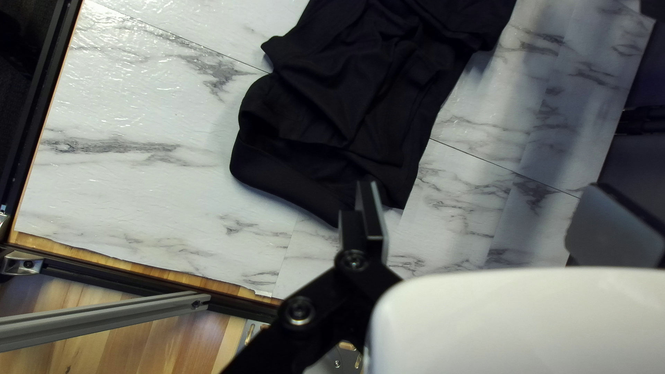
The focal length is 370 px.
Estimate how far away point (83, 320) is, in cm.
32.6
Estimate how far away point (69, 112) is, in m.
0.41
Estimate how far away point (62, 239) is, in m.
0.42
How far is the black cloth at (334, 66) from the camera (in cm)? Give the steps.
Physical size ≈ 23.0 cm
Opposite edges: (280, 36), (433, 121)
Apparent size = √((433 − 280)² + (121 − 36)²) = 175 px
Depth = focal length × physical size ÷ apparent size = 370 × 23.0 ÷ 175 = 48.6 cm
